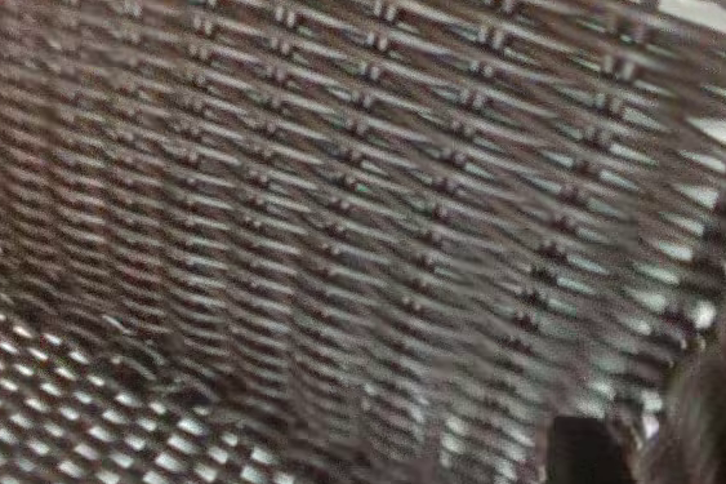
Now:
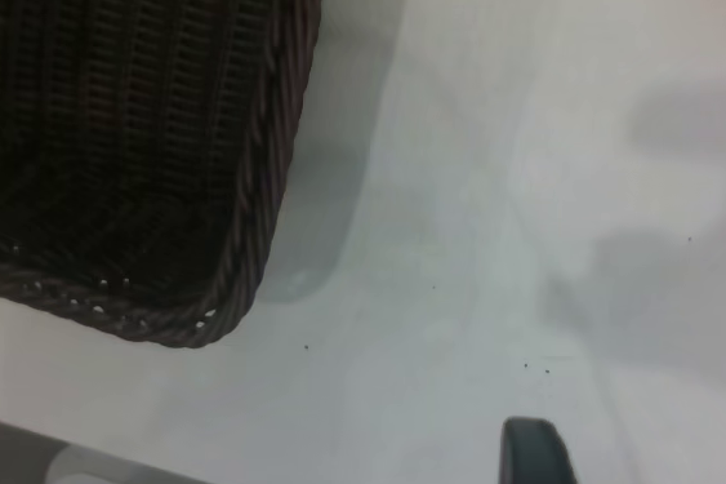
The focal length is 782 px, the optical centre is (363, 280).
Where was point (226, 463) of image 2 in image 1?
out of view
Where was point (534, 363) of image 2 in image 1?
out of view
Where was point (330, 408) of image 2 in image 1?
out of view
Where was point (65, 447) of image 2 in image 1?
out of view
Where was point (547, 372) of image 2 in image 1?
out of view
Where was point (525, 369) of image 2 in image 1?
out of view
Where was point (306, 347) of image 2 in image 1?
out of view
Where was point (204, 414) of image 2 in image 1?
out of view
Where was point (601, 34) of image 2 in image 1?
out of view
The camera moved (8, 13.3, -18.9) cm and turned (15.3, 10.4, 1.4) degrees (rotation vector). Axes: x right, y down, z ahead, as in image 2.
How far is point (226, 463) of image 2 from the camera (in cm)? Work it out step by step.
Same point in image 1: out of view, so can't triangulate
Estimated depth ~ 40.1 cm
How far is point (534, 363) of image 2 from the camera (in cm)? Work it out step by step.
Same point in image 1: out of view, so can't triangulate
Estimated depth ~ 35.2 cm
